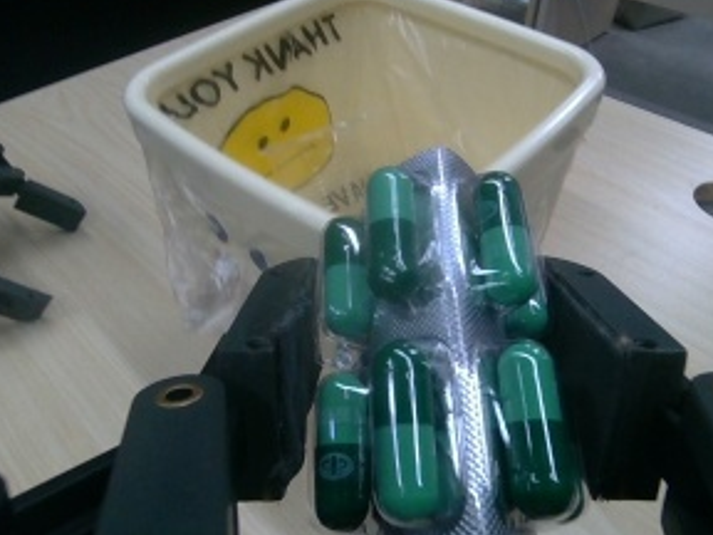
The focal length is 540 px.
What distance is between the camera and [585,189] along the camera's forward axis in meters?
0.397

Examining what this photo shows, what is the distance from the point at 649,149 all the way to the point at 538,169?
0.296 metres

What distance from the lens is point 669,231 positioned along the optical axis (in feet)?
1.192

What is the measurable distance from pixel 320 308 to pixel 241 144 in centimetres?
21.6

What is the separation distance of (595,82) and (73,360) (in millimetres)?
301

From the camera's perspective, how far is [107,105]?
501 millimetres

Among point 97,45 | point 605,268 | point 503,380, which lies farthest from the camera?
point 97,45

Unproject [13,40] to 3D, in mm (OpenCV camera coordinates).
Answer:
(-406, -269, 643)

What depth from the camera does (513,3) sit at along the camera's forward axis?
2158mm

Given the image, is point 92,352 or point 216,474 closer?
point 216,474

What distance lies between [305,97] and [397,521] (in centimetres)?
26.9

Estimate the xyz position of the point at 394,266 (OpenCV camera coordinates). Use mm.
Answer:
(6, 0, 87)

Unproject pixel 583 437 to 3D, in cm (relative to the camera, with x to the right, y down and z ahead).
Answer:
(3.4, 2.5, 7.9)

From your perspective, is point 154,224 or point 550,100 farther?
point 154,224

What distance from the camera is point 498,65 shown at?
258 mm

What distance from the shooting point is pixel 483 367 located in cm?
8.1

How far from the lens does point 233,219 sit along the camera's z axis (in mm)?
198

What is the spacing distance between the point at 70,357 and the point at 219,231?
155 millimetres

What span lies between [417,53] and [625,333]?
9.83 inches

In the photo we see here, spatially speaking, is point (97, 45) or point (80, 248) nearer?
point (80, 248)

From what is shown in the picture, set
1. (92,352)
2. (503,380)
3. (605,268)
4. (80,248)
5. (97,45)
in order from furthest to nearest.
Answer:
(97,45)
(80,248)
(605,268)
(92,352)
(503,380)

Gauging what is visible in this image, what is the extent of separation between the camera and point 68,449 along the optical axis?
270mm

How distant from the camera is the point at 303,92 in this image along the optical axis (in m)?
0.299
